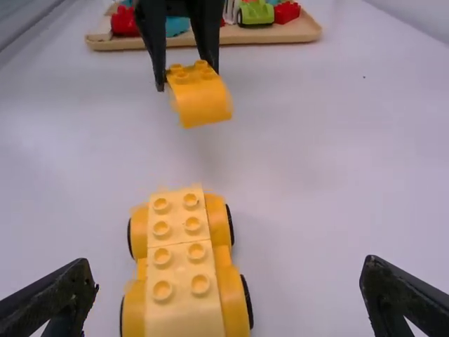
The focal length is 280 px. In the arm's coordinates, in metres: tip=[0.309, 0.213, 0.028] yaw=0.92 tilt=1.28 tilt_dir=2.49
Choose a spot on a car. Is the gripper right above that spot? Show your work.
Car: at (184, 267)
Where the gripper would land: (227, 311)
Error right in the picture ≈ -0.020 m
Error up in the picture ≈ 0.018 m
Picture right, in the arm's axes = (cos(yaw), sin(yaw)) = (cos(0.92), sin(0.92)) = (0.606, 0.796)
Picture up, in the arm's axes = (-sin(yaw), cos(yaw)) = (-0.796, 0.606)
Move = error right × picture right + error up × picture up = -0.020 × (0.606, 0.796) + 0.018 × (-0.796, 0.606) = (-0.026, -0.005) m
Target = tip + move = (0.309, 0.213) + (-0.026, -0.005) = (0.283, 0.208) m
Distance to move = √((-0.026)² + (-0.005)²) = 0.026 m
Lined up (within 0.02 m)? 0.026 ≥ 0.02, so no
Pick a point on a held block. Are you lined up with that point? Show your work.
Held block: at (200, 98)
Where the gripper would land: (227, 311)
Error right in the picture ≈ -0.016 m
Error up in the picture ≈ 0.105 m
Picture right, in the arm's axes = (cos(yaw), sin(yaw)) = (cos(0.92), sin(0.92)) = (0.606, 0.796)
Picture up, in the arm's axes = (-sin(yaw), cos(yaw)) = (-0.796, 0.606)
Move = error right × picture right + error up × picture up = -0.016 × (0.606, 0.796) + 0.105 × (-0.796, 0.606) = (-0.093, 0.051) m
Target = tip + move = (0.309, 0.213) + (-0.093, 0.051) = (0.216, 0.264) m
Distance to move = √((-0.093)² + 0.051²) = 0.106 m
Lined up (within 0.02 m)? 0.106 ≥ 0.02, so no
